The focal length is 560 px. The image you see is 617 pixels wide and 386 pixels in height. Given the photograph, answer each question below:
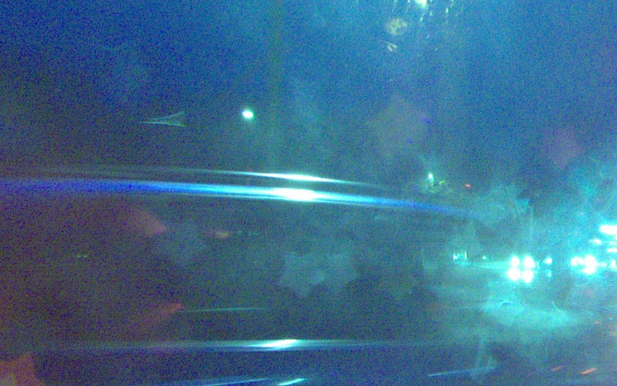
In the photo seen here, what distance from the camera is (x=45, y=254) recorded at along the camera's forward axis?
1.74 metres

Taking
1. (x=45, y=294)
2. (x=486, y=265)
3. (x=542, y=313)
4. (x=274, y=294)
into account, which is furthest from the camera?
(x=486, y=265)

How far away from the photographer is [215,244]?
1.95 meters

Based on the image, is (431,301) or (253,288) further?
(431,301)

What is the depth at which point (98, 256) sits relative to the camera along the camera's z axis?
1734mm

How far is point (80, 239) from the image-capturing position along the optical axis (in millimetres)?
1807

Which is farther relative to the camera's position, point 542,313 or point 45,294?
point 542,313

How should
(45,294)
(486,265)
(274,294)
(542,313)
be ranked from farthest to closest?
(486,265)
(542,313)
(274,294)
(45,294)

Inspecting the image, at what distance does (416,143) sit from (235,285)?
3142 cm

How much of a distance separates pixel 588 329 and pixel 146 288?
1.82 meters

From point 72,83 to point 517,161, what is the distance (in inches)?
2783

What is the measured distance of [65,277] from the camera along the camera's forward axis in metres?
1.71

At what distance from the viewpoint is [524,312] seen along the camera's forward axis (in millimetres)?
2248

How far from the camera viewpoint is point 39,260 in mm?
1712

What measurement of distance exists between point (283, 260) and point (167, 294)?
14.1 inches

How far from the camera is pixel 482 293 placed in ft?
7.39

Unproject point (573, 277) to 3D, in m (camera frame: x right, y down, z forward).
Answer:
(1.18, 0.35, 2.35)

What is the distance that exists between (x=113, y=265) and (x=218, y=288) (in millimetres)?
303

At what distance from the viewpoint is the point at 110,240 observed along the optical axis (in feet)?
5.85

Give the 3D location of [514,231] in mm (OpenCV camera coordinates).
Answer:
(900, 155, 2349)

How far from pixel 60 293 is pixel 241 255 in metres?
0.51

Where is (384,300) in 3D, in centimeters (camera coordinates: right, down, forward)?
(27, 37, 200)
